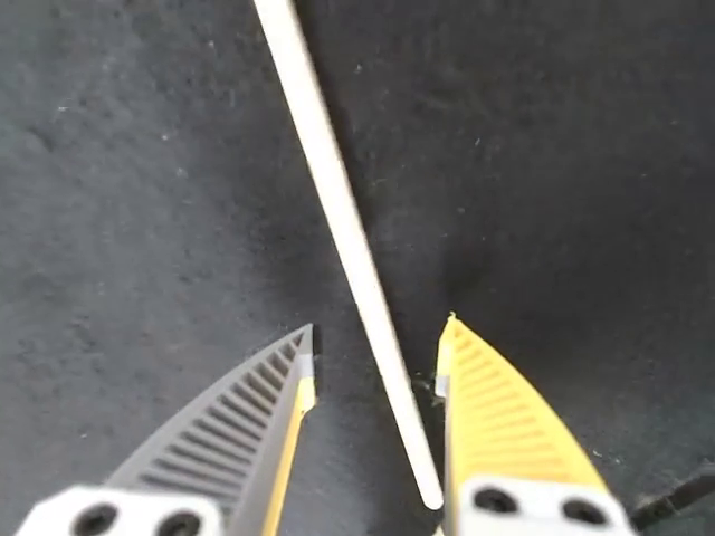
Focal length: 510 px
> Which is nearer to us in this shot, the point at <619, 497> or the point at <277, 294>?
The point at <277, 294>.
> i need the depth for the point at <685, 240>
Approx. 124 mm.
> What distance is there between the point at <277, 294> and the point at <439, 50>?
Approx. 69 mm.
> Estimate depth: the point at <401, 404>.
Approx. 141 mm.
